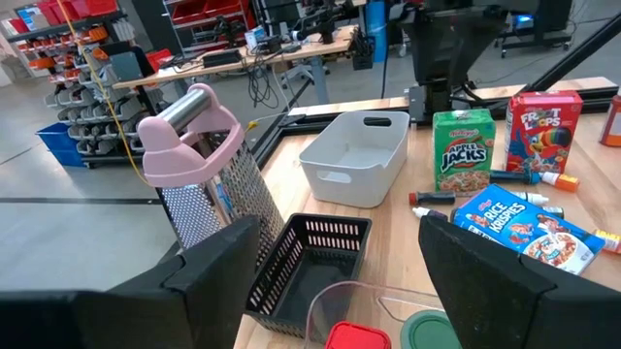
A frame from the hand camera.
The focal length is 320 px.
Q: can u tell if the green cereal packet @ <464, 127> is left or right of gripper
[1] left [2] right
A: 2
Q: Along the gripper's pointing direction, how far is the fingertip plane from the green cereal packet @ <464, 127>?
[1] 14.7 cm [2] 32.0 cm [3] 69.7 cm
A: 2
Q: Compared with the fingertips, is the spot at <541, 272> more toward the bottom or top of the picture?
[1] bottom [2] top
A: 1
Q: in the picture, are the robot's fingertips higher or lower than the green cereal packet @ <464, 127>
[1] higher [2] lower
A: 2
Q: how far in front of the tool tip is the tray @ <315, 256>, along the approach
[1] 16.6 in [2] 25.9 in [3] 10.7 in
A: 3
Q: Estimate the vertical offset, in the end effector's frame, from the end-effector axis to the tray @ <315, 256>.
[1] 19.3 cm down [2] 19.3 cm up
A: 1
